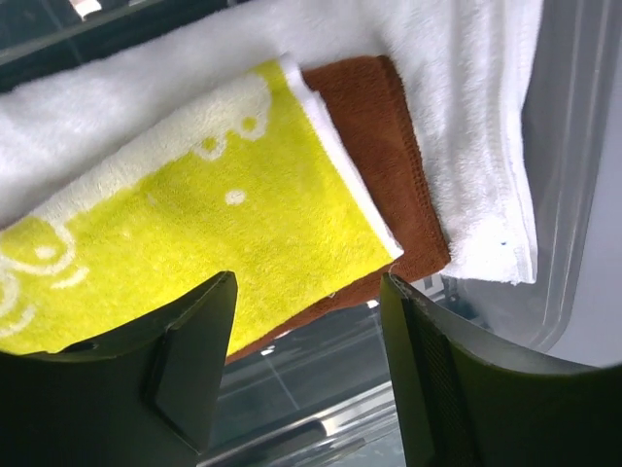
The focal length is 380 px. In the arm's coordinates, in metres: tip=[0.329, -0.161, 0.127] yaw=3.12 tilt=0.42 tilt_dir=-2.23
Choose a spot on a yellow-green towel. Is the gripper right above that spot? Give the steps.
Yellow-green towel: at (176, 234)
Where the gripper would land: (282, 219)
Gap right in the image ~ -0.051 m
Gap up in the image ~ -0.002 m
Image right, in the arm's axes = (cos(yaw), sin(yaw)) = (cos(3.12), sin(3.12)) = (-1.000, 0.022)
Image up, in the arm's axes = (-sin(yaw), cos(yaw)) = (-0.022, -1.000)
Move = gap right * image right + gap up * image up = -0.051 * (-1.000, 0.022) + (-0.002) * (-0.022, -1.000) = (0.051, 0.001) m
Goal = tip + move = (0.329, -0.161) + (0.051, 0.001) = (0.380, -0.160) m
Length of the move = sqrt(0.051**2 + 0.001**2) = 0.051 m
Lined up (within 0.02 m)? 0.051 >= 0.02, so no
